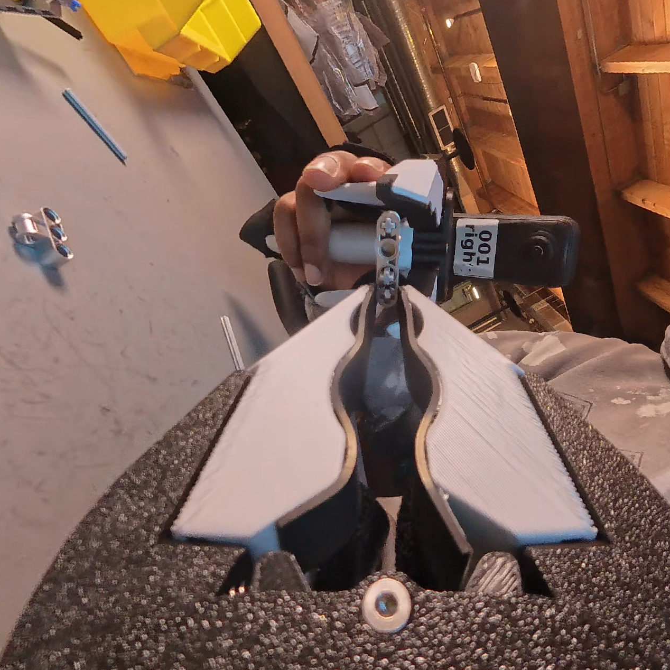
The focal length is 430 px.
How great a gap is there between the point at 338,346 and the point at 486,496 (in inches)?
2.02

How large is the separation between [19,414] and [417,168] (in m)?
0.162

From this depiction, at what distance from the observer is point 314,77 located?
0.607 meters

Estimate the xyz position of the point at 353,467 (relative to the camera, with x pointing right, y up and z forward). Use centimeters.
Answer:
(0.4, -2.3, 7.5)

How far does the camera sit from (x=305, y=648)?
49 millimetres

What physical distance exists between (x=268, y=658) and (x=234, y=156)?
1.876ft

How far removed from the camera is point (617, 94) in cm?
363.2

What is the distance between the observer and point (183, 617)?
5.5cm

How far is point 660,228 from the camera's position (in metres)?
4.025

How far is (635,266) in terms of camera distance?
14.702 feet

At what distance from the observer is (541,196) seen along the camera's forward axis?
450.2cm

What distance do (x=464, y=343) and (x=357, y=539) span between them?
0.507 feet

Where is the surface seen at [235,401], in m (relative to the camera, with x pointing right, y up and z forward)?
(-0.019, -0.014, 0.092)

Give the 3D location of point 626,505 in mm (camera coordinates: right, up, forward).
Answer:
(47, -27, 62)

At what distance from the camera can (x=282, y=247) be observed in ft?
0.891

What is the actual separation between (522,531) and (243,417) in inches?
2.16

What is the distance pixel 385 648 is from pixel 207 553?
29 mm

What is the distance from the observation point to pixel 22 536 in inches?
4.62
